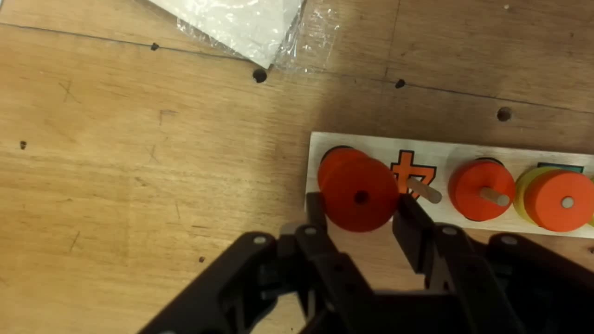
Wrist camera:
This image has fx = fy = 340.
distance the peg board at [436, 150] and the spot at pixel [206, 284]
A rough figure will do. 18 cm
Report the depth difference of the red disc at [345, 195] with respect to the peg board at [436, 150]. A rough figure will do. -6 cm
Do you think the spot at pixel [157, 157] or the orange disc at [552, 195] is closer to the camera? the orange disc at [552, 195]
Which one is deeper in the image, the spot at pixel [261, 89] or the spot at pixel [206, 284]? the spot at pixel [261, 89]
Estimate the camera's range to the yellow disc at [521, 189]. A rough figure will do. 21 cm
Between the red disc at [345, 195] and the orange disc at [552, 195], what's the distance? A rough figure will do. 13 cm
